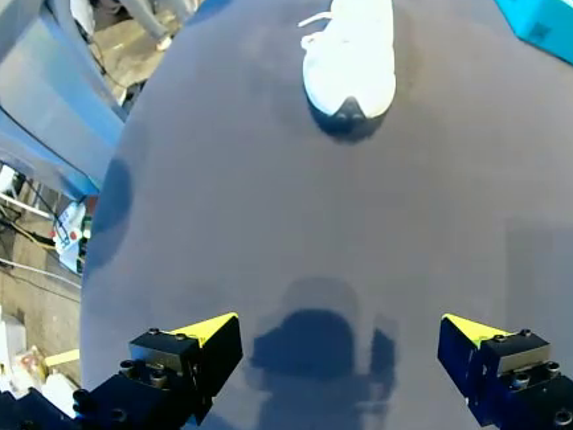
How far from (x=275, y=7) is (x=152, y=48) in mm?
1770

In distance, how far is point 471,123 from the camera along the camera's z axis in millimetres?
275

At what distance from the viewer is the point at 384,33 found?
9.80 inches

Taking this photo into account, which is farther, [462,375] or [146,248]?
[146,248]

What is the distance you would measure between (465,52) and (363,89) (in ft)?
0.84

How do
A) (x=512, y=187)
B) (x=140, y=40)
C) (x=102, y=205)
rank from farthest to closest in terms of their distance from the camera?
(x=140, y=40) → (x=102, y=205) → (x=512, y=187)

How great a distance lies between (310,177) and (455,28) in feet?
1.27

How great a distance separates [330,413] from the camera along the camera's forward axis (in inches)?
8.23

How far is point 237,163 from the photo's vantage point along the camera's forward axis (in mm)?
296

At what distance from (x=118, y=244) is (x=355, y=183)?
0.28 m

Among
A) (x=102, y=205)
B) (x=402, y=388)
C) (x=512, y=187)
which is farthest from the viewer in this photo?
(x=102, y=205)

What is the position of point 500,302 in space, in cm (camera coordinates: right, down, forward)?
(21.3, 9.1, 21.1)

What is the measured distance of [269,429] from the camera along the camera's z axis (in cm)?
21.1

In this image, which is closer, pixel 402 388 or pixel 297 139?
pixel 402 388

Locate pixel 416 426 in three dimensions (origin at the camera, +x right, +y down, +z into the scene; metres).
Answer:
(0.113, 0.207, 0.189)

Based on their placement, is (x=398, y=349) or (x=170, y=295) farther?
(x=170, y=295)

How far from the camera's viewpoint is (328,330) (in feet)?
0.77

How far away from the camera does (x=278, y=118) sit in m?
0.31

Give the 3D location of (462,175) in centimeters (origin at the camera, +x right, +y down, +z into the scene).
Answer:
(18.9, -4.5, 25.7)

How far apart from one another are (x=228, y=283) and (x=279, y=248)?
0.201 ft

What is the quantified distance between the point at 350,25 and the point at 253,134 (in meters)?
0.16

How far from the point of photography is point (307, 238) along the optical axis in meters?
0.26

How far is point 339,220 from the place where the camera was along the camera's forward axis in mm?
262
